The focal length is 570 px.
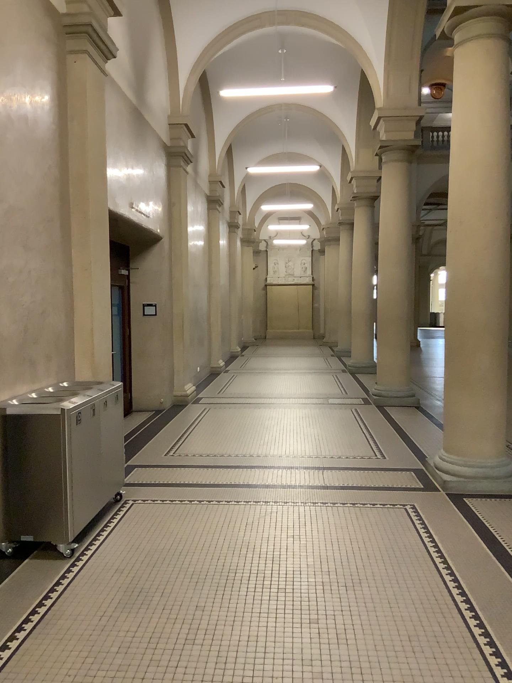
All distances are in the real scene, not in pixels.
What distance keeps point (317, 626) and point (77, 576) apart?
4.90 ft

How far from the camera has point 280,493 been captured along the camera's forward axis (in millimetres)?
4828

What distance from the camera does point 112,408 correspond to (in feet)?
14.2

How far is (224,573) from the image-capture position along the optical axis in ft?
11.3

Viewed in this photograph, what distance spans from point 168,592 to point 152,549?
58 centimetres

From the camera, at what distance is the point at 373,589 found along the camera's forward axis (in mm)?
3234

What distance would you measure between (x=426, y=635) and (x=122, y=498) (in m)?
2.72

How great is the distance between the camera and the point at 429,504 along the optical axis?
179 inches

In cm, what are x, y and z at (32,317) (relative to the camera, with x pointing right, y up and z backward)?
(-172, 13, -437)

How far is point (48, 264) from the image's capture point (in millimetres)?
4637

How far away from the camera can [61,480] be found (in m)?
3.66

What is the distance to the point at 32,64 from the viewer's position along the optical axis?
4219 mm

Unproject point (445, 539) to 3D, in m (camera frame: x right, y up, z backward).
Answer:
(1.31, -1.41, -3.91)

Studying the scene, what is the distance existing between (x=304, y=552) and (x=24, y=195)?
10.6ft

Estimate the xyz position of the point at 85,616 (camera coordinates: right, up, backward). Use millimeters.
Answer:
(-895, -1489, -2994)

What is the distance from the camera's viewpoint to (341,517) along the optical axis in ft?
14.1

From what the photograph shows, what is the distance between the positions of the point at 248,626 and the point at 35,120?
12.3ft
